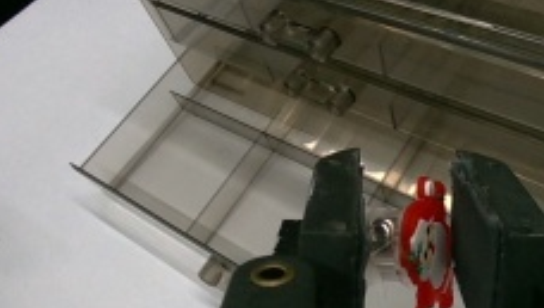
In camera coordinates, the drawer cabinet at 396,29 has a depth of 6.9 inches.
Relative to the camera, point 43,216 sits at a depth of 12.4 inches.
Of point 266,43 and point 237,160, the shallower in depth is point 266,43.
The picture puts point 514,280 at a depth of 2.7 inches.
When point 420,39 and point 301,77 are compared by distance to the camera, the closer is point 420,39.
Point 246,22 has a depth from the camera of 9.4 inches.
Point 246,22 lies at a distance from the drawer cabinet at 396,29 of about 3.3 inches.
